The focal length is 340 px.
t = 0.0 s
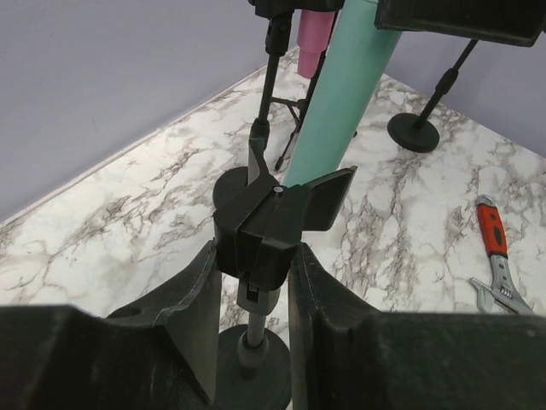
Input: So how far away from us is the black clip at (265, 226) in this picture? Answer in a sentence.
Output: The camera sees the black clip at (265, 226) at a depth of 12.4 centimeters.
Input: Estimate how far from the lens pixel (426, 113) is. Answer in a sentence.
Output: In camera coordinates, pixel (426, 113) has a depth of 65.7 centimeters.
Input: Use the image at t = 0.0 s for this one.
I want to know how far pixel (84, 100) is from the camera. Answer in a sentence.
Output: The z-distance from the camera to pixel (84, 100) is 44.7 centimeters.
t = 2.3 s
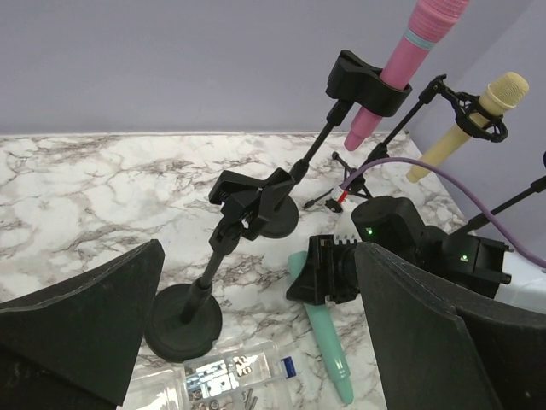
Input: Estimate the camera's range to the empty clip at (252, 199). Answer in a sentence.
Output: The distance from the camera to the empty clip at (252, 199) is 24.2 centimeters.
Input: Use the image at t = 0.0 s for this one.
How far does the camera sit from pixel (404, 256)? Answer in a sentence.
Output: Measured from the camera, pixel (404, 256) is 51.6 centimeters away.
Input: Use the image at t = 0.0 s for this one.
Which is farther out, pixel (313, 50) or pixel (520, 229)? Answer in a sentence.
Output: Between pixel (313, 50) and pixel (520, 229), the object deeper in the scene is pixel (520, 229).
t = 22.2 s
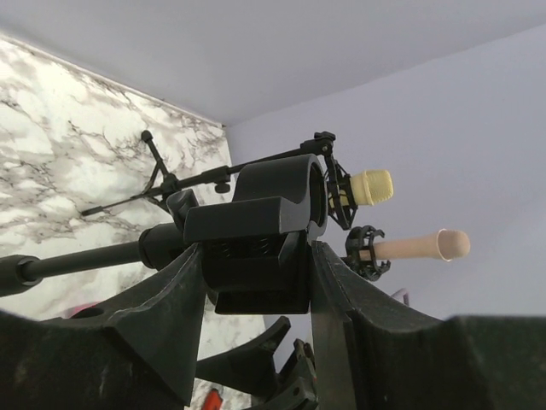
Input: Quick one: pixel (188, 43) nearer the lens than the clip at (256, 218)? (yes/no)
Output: no
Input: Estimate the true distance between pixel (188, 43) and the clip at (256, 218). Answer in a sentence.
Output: The clip at (256, 218) lies at a distance from pixel (188, 43) of about 45.1 centimeters.
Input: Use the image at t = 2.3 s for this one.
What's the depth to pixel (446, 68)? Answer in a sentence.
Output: Relative to the camera, pixel (446, 68) sits at a depth of 82.1 centimeters.
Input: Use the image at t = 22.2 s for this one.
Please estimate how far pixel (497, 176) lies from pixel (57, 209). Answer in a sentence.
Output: The real-world distance between pixel (497, 176) and pixel (57, 209) is approximately 80.3 centimeters.
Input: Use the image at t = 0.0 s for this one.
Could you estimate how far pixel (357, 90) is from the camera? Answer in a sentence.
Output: The camera is separated from pixel (357, 90) by 18.2 centimeters.
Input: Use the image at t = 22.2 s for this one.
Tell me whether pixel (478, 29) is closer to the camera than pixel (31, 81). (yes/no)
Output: no
